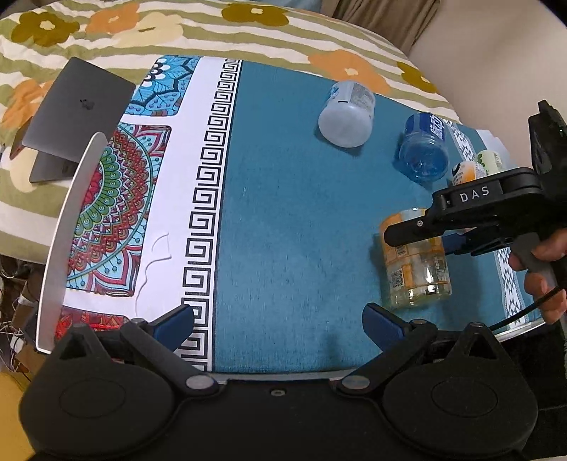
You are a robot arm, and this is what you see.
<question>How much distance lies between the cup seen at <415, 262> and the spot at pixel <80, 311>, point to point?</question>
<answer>It comes to 27.0cm.</answer>
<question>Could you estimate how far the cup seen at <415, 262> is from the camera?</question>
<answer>I'd say 19.6cm.</answer>
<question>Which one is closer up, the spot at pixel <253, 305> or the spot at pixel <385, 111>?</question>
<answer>the spot at pixel <253, 305></answer>
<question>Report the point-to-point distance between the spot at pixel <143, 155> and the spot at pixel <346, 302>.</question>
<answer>The distance is about 23.7cm.</answer>
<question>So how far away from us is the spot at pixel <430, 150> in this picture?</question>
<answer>It's about 25.5cm away.</answer>
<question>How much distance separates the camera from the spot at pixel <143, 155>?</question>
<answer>Maybe 22.5cm.</answer>
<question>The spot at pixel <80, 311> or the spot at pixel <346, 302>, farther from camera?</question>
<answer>the spot at pixel <346, 302></answer>
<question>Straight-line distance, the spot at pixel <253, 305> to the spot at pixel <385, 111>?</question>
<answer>It's about 34.7cm.</answer>
